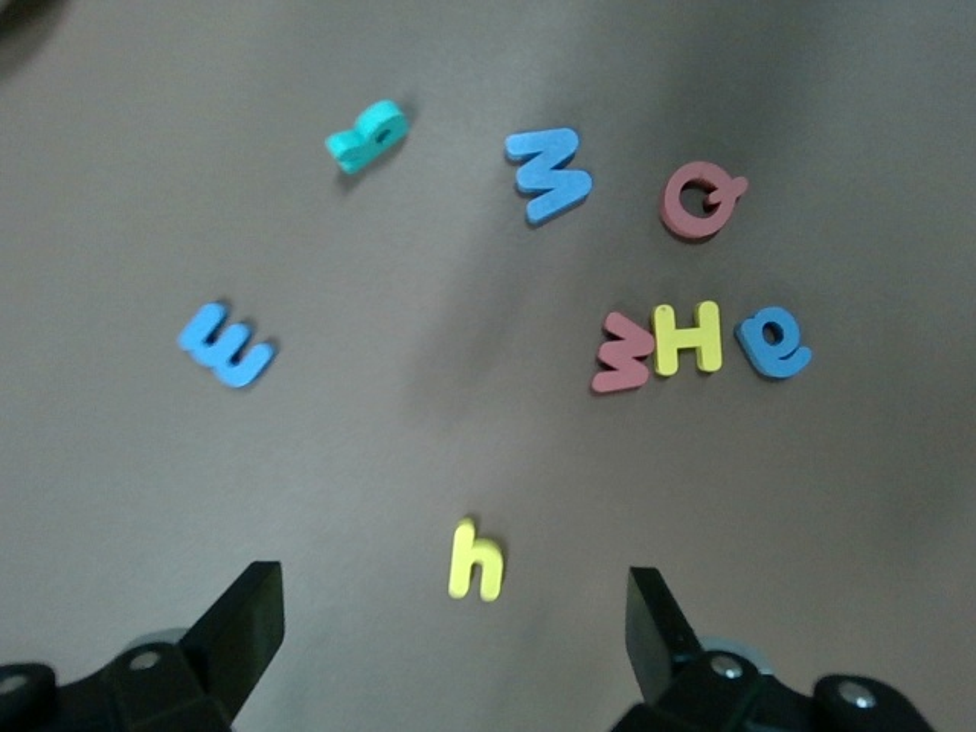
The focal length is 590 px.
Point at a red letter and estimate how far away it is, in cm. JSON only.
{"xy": [624, 356], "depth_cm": 26.6}
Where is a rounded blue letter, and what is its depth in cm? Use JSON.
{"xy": [773, 343], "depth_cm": 27.5}
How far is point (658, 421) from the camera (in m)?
0.276
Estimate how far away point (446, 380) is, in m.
0.272
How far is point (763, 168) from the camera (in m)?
0.271
